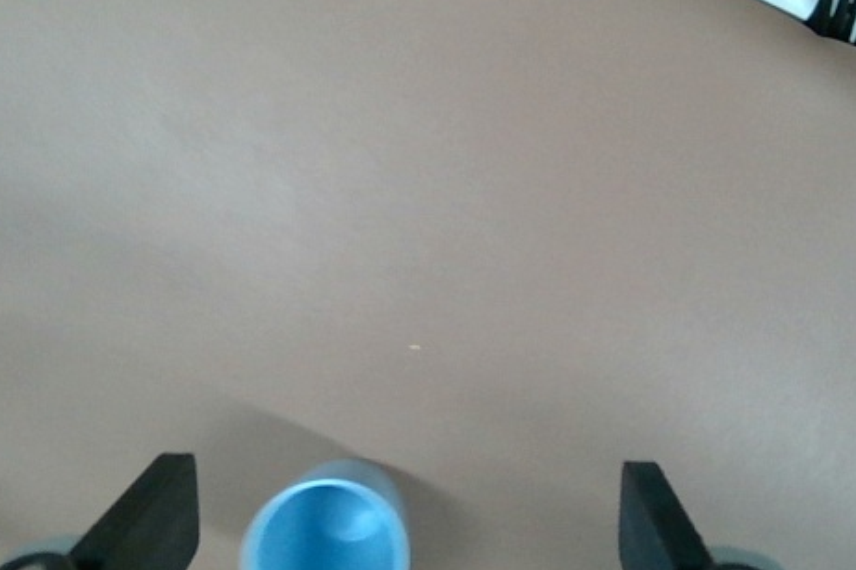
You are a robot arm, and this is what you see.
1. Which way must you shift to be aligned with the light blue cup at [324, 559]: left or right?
left
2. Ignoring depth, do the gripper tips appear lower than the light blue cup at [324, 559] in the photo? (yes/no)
no
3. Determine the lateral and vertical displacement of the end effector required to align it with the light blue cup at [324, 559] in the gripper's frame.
left: 2.7 inches; down: 6.3 inches
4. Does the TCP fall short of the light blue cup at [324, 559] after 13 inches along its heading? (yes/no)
no
